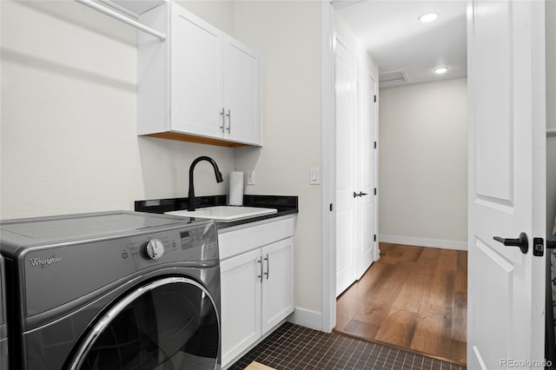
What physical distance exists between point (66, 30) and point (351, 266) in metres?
2.79

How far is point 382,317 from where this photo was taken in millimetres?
2365

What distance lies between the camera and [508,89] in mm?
1113

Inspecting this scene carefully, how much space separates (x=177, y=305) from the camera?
1016mm

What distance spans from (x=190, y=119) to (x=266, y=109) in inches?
29.8

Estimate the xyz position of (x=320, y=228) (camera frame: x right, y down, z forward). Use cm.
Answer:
(29, 30, 217)

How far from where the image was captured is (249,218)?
1767mm

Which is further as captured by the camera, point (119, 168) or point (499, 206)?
point (119, 168)

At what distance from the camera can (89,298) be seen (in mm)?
771

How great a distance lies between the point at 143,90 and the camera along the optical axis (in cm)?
172

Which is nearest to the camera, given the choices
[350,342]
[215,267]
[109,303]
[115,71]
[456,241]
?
[109,303]

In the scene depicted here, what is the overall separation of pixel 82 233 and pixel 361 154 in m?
2.96

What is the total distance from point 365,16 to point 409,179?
2742 mm

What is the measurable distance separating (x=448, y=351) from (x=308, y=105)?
5.88 ft

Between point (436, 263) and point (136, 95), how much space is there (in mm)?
3690

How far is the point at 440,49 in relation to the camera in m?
3.51

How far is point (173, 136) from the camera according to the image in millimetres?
1885

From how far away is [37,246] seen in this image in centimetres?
70

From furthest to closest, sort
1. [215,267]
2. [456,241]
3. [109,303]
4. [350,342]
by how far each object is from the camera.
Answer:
[456,241] > [350,342] > [215,267] > [109,303]

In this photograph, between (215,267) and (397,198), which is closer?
(215,267)

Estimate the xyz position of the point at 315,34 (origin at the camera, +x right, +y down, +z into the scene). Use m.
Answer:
(0.26, -1.05, 2.17)

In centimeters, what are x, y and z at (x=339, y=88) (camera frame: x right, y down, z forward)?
(52, -83, 268)

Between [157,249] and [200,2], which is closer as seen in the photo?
[157,249]
